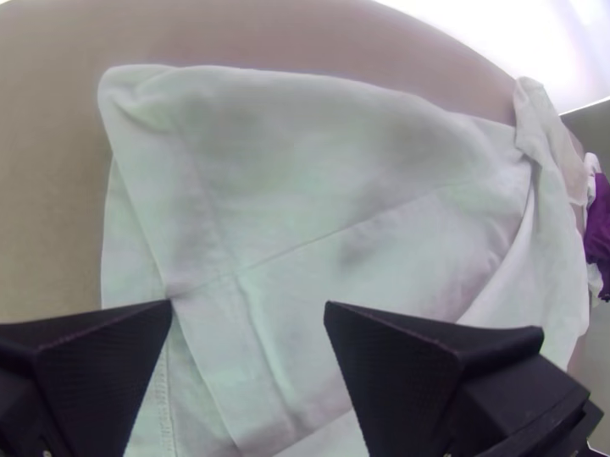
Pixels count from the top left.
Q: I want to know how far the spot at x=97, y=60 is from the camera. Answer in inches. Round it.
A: Maybe 4 in.
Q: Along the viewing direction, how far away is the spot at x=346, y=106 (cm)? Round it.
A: The depth is 13 cm.
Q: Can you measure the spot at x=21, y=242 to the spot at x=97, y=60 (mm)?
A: The distance is about 98 mm.
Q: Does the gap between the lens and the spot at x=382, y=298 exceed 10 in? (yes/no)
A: no
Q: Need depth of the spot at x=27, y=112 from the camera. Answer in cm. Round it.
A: Looks like 8 cm.
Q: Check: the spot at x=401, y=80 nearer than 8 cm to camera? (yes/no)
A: no
